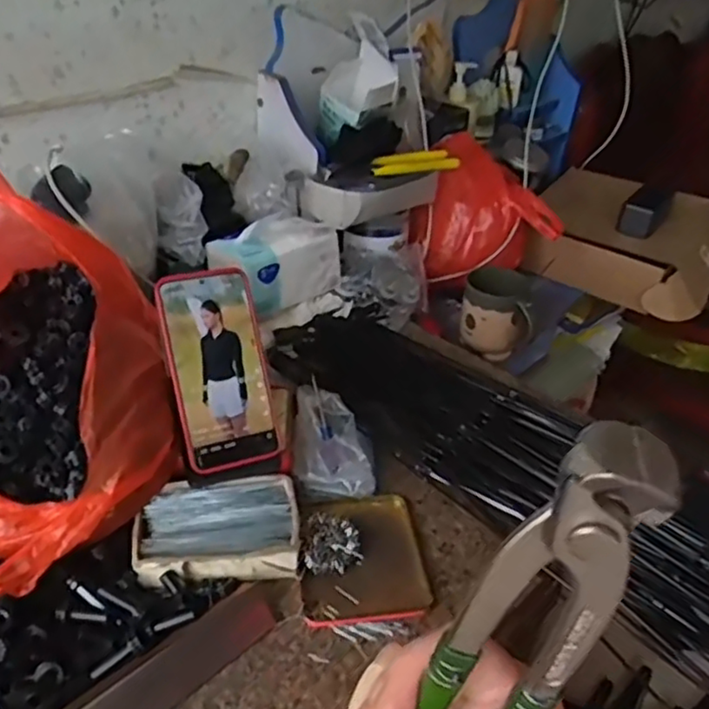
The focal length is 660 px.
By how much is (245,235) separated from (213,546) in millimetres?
383

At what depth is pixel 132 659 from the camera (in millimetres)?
457

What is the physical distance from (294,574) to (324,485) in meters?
0.087

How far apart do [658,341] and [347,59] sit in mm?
993

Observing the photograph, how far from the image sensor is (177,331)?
0.548 meters

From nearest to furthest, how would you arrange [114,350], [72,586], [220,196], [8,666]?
[8,666], [72,586], [114,350], [220,196]

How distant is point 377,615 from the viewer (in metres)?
0.513

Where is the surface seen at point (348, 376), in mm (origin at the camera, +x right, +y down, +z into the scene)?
(-6, 24, 711)

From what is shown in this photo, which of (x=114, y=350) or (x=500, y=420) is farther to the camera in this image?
(x=500, y=420)

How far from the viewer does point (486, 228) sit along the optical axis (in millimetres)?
987

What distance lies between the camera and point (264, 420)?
0.566 m

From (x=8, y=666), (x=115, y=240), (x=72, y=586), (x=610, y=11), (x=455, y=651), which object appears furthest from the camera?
(x=610, y=11)

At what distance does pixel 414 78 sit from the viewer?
964mm

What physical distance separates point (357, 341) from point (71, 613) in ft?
1.312

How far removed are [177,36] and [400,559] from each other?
0.681 m

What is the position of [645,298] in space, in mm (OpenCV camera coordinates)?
(452, -87, 1032)

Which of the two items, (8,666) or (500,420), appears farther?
(500,420)

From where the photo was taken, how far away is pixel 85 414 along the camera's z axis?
500 millimetres

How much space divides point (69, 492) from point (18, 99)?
0.474 meters

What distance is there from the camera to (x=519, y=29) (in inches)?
50.38

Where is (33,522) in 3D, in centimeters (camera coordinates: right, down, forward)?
(-22.9, 12.0, 47.4)

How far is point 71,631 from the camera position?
18.56 inches

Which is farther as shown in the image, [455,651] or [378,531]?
[378,531]
